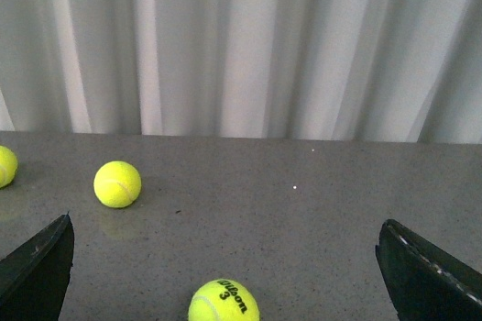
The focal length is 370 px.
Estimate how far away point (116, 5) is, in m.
0.629
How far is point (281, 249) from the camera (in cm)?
47.3
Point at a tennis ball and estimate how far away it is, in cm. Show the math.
Pixel: (223, 315)
Edge pixels: (188, 317), (258, 317)
Size in pixels = 258 − 188 = 70 px
Physical size ≈ 6.5 cm
Distance from the camera = focal length × physical size ÷ size in pixels = 370 × 6.5 ÷ 70 = 34.4 cm
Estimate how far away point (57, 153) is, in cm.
66.5
